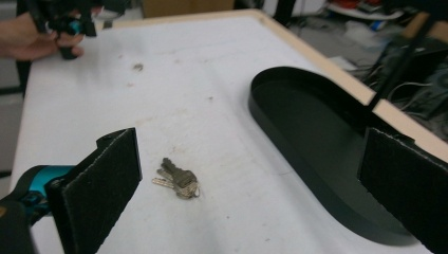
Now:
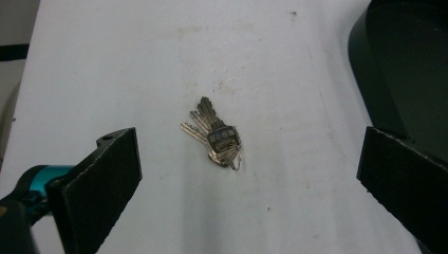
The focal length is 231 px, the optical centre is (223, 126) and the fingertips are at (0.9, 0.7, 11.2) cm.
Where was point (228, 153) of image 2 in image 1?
[190, 188]
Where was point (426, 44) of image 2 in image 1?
[291, 100]
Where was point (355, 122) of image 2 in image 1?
[266, 149]
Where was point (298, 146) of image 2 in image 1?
[235, 172]
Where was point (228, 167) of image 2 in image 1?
[192, 197]
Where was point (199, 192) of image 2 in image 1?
[175, 221]
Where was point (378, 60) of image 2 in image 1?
[269, 113]
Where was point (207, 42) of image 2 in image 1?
[158, 126]
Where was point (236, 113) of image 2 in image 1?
[188, 163]
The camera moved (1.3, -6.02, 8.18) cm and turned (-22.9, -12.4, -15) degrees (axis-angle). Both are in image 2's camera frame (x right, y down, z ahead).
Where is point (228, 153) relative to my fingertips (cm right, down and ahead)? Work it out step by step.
In image 1: (190, 188)
Lens distortion: small
Corrected for the turn = (190, 188) rotated by (22.9, 12.4, 15) degrees = (238, 91)
Shift in y = 91 − 153 = -62 px
Pixels from centre = 91 − 126 = -35 px
Depth = (focal length × move down − pixels from centre × move ahead) / shift = (231 × (-6.02) − (-35) × 8.18) / (-62) = (-1390.62 − (-286.3)) / (-62) = -1104.32 / (-62) = 17.8 cm
Right of the camera = (x − centre x) × depth / focal length = (228 − 223) × 17.8 / 231 = 0.4 cm
Down from the camera = (y − centre y) × depth / focal length = (153 − 126) × 17.8 / 231 = 2.1 cm
From the fingertips = (right, down, depth) − fingertips = (0.4, 2.1, 17.8) − (0.9, 0.7, 11.2) = (-0.5, 1.4, 6.6) cm
Between the fingers? no
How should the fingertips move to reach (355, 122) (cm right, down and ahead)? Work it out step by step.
In image 1: (266, 149)
Lens distortion: small
Corrected for the turn = (266, 149) rotated by (22.9, 12.4, 15) degrees = (328, 72)
Shift in y = 72 − 122 = -50 px
Pixels from centre = 72 − 126 = -54 px
Depth = (focal length × move down − pixels from centre × move ahead) / shift = (231 × (-6.02) − (-54) × 8.18) / (-50) = (-1390.62 − (-441.72)) / (-50) = -948.9 / (-50) = 19.0 cm
Right of the camera ≈ 11.0 cm
Down from the camera ≈ -0.4 cm
From the fingertips = (right, down, depth) − fingertips = (11.0, -0.4, 19.0) − (0.9, 0.7, 11.2) = (10.1, -1.1, 7.8) cm
Between the fingers? no
